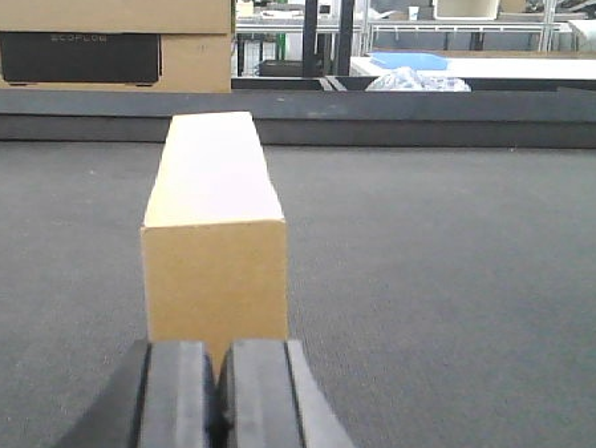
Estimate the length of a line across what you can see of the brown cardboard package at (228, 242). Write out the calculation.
Actual span ~ 4.4 cm
Edge pixels: (143, 248), (286, 238)
Span in the image = sqrt((286 - 143)**2 + (248 - 238)**2) = 143 px
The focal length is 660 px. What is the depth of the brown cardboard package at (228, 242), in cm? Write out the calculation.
Distance from the camera = focal length * actual span / span in the image = 660 * 4.4 / 143 = 20.3 cm
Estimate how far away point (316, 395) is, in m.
0.096
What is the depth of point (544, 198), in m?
0.745
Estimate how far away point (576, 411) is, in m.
0.385
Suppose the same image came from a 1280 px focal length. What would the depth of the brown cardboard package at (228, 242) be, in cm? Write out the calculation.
Distance from the camera = focal length * actual span / span in the image = 1280 * 4.4 / 143 = 39.4 cm
